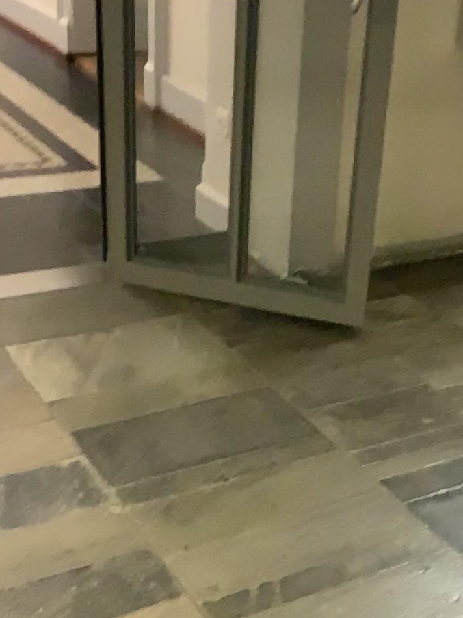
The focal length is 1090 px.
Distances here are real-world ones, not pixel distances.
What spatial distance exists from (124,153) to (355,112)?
2.65 feet

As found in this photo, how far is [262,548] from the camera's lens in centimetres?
230

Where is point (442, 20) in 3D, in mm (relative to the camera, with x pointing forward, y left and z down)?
(3481, -669, -912)

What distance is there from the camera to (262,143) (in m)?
3.41

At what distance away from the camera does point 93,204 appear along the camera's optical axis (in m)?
3.84

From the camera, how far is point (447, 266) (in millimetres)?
3848

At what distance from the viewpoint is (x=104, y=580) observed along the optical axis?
7.19ft

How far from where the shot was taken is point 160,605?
83.7 inches

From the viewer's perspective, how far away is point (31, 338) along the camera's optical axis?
315cm

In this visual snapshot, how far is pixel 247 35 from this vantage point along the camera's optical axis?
10.2ft

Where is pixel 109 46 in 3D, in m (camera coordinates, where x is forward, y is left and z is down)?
(3.54, 0.38, -0.83)

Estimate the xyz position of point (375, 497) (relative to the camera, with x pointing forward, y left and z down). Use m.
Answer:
(2.50, -0.33, 0.44)

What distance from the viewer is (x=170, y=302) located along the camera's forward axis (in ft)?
11.3
